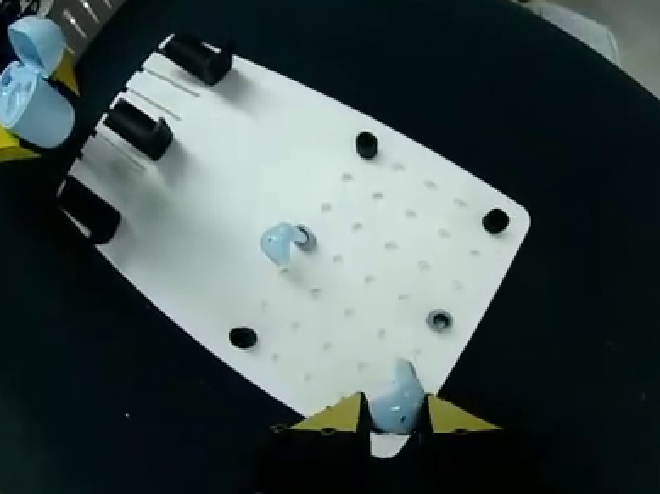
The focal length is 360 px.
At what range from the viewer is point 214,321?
0.19 meters

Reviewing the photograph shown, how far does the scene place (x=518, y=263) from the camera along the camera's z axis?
0.18 metres

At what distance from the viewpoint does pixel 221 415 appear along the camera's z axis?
186 millimetres

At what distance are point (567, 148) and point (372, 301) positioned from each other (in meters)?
0.16

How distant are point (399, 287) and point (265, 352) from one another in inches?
3.06

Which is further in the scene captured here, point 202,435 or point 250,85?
point 250,85

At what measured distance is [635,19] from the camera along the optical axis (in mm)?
1047

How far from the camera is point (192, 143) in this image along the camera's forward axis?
20.9cm

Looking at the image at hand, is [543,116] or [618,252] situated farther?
[543,116]

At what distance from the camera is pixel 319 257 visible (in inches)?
7.30

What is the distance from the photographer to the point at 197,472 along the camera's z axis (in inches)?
7.16

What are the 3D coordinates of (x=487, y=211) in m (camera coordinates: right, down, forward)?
(0.084, -0.020, 0.179)

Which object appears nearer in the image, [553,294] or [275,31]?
[553,294]

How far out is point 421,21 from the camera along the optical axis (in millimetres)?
219

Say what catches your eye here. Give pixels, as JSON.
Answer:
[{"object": "small earbud", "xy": [394, 392]}]

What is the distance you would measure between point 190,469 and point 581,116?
351mm

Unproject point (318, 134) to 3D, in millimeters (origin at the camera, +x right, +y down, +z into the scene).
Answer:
(-8, -64, 199)

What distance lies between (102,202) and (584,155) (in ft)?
1.03
